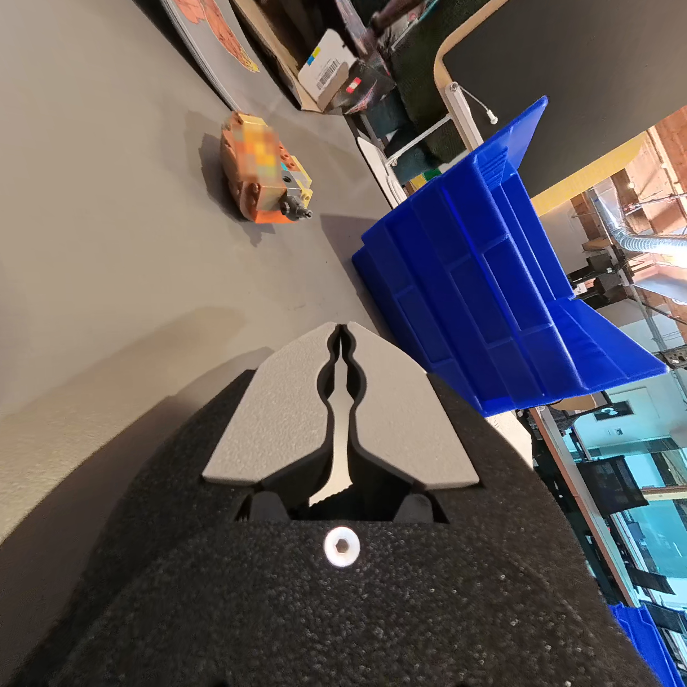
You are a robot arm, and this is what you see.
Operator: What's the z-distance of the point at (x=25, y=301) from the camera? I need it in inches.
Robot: 3.6 inches
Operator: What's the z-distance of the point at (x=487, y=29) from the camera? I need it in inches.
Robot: 18.7 inches
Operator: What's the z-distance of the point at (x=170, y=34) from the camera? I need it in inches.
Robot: 8.0 inches
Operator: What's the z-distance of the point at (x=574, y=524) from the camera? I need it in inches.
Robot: 71.7 inches
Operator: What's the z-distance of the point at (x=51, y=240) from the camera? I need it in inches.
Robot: 4.0 inches
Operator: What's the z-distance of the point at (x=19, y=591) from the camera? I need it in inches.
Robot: 2.7 inches
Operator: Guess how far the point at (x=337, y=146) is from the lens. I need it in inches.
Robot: 15.8 inches
